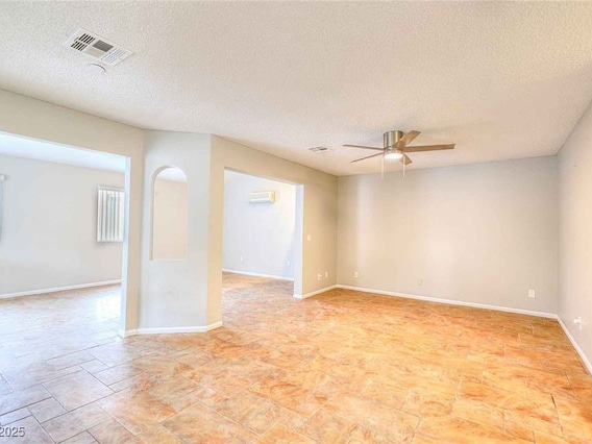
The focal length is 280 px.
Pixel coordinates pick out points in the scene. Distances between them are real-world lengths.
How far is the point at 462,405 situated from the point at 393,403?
0.54 metres

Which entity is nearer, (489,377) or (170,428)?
(170,428)

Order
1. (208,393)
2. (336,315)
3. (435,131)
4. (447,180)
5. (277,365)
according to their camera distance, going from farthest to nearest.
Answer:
(447,180) → (336,315) → (435,131) → (277,365) → (208,393)

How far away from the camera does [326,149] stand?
446cm

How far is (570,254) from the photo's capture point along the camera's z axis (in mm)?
3504

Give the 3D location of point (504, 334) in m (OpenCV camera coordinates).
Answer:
(2.81, 1.50, 3.78)

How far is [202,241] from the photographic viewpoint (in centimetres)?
377

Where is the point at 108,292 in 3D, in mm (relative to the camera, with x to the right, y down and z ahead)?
(-3933, 1480, 6024)

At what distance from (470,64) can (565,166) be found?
300cm

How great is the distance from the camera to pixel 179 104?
9.56 feet

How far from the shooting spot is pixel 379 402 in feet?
7.44

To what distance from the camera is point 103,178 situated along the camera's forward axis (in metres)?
6.78

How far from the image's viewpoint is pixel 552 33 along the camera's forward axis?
5.65 ft

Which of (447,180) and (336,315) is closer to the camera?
(336,315)

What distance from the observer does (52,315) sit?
4444mm

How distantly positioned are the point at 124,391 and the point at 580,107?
4.94 metres

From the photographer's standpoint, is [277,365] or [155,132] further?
[155,132]

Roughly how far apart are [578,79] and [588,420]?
2594 mm

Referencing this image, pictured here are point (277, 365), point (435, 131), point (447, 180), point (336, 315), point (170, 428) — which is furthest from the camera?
point (447, 180)

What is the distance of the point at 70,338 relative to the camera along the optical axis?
11.7 feet

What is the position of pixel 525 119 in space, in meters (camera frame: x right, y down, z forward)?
(2.52, -1.13, 3.08)

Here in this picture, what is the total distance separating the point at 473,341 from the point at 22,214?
7953 millimetres

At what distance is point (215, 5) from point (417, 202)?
5.17 metres
